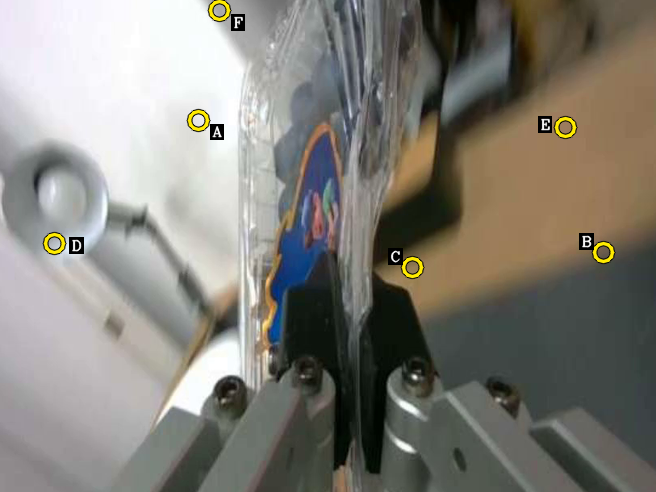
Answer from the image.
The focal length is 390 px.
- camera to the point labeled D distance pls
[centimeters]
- It's about 51.8 centimeters away.
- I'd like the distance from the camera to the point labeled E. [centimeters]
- The point labeled E sits about 52.9 centimeters away.
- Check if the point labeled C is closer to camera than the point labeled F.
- yes
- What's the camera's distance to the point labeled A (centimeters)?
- 74.0 centimeters, roughly.
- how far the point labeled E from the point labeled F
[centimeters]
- Straight line: 54.4 centimeters.
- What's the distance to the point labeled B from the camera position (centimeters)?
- Close to 39.0 centimeters.
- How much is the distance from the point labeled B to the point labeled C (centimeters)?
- Close to 23.1 centimeters.
